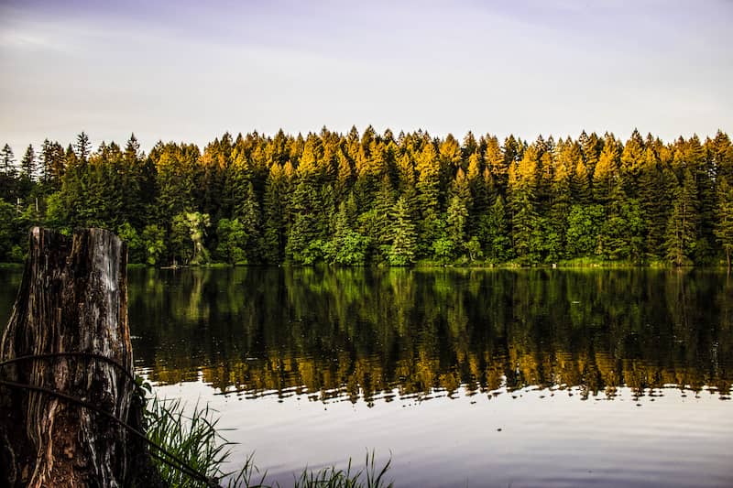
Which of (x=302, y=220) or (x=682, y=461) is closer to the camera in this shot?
(x=682, y=461)

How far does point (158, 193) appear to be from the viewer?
3103 inches

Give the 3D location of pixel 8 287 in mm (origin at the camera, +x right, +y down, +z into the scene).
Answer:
(-22033, 2652, 37469)

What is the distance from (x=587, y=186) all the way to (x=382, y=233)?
26812 millimetres

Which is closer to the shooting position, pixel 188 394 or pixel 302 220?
pixel 188 394

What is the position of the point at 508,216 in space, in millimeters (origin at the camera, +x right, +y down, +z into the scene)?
(18177, -3507, 77625)

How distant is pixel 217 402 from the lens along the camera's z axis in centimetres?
1289

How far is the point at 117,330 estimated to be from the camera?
141 inches

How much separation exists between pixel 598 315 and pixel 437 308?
7482 millimetres

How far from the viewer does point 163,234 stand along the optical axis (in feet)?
236

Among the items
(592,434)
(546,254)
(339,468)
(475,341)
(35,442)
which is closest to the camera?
(35,442)

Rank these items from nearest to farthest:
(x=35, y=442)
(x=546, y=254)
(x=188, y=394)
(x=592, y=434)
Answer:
(x=35, y=442) < (x=592, y=434) < (x=188, y=394) < (x=546, y=254)

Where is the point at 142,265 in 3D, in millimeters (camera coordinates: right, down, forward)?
(-25957, 2548, 70500)

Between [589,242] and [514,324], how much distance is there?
53940 mm

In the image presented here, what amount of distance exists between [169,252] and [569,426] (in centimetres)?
6814

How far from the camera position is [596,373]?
15.9 metres

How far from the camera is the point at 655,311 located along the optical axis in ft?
92.3

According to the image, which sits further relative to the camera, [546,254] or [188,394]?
[546,254]

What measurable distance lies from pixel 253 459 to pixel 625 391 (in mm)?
8859

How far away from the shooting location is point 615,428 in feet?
36.7

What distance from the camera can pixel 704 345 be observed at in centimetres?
1917

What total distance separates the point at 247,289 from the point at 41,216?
127 ft

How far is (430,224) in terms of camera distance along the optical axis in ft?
249
